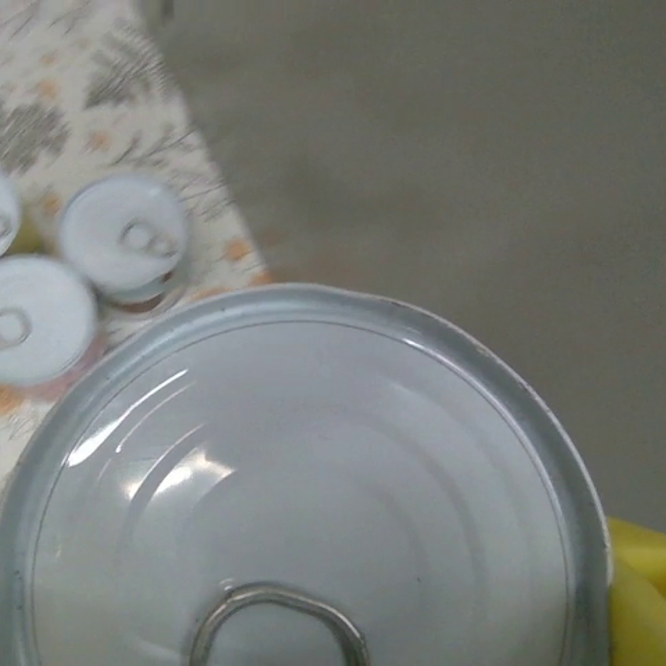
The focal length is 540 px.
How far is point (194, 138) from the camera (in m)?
0.415
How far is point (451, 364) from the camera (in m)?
0.080
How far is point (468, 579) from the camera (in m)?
0.073
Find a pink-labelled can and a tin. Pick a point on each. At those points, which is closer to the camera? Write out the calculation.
Pink-labelled can: pixel (28, 332), depth ≈ 29.5 cm
Tin: pixel (303, 475), depth ≈ 7.8 cm
Comparison: 7.8 < 29.5
Answer: tin
